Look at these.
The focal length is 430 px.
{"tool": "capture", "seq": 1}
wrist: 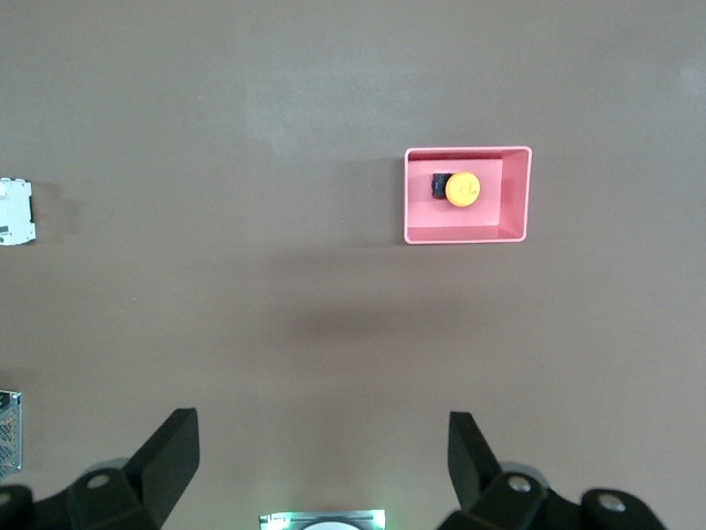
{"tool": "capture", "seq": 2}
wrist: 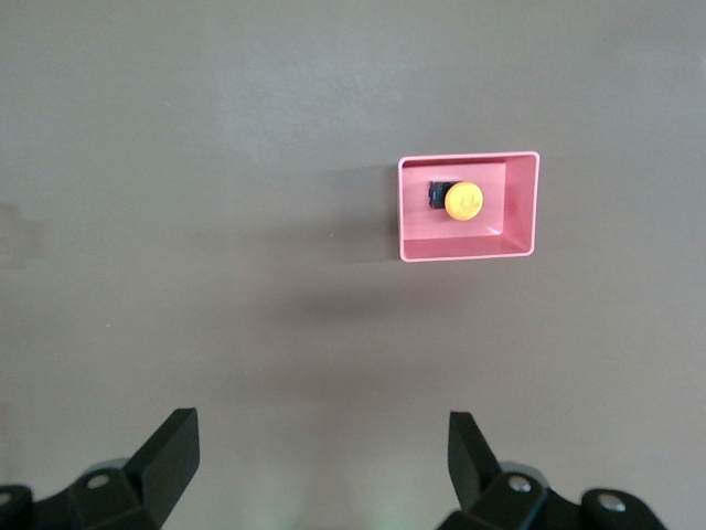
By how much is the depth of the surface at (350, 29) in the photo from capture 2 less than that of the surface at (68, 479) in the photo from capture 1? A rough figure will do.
184 millimeters

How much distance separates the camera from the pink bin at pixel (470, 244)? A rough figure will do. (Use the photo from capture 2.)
roughly 495 millimeters

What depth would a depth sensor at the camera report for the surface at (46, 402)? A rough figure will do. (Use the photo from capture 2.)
roughly 554 millimeters

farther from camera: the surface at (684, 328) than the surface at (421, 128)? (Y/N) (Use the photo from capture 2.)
Y

